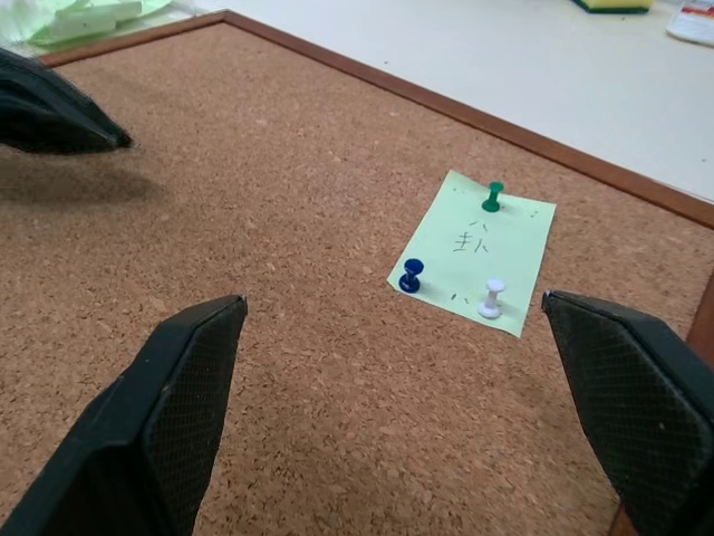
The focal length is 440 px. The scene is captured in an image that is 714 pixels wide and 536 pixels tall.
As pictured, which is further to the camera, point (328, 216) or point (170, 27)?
point (170, 27)

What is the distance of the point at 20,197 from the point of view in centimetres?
18.7

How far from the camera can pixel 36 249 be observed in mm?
166

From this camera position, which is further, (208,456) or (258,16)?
(258,16)

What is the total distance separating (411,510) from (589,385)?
0.06 metres

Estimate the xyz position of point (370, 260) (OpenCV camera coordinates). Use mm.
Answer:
(8, -3, 171)

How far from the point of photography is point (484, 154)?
22.9 centimetres

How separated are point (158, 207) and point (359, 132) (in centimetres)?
11.2

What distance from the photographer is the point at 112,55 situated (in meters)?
0.29

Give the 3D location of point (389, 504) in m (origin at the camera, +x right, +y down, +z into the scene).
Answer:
(0.010, 0.061, 0.111)

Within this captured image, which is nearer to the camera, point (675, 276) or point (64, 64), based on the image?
point (675, 276)

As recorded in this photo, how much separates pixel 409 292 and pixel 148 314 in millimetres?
91

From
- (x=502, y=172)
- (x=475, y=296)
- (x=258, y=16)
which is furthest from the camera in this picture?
(x=258, y=16)

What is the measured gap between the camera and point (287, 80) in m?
0.28

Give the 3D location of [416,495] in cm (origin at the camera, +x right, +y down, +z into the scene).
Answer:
(1.7, 5.9, 11.3)

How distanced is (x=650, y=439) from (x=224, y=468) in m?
0.10

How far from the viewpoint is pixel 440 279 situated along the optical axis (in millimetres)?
166

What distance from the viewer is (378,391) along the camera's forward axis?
0.13 m

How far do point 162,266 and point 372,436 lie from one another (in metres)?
0.10

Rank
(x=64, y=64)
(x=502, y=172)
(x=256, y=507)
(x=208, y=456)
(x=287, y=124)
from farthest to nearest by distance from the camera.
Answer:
(x=64, y=64), (x=287, y=124), (x=502, y=172), (x=256, y=507), (x=208, y=456)

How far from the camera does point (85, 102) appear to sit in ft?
0.55

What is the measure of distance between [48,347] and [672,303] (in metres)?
0.22

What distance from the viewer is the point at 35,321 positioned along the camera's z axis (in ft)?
0.47
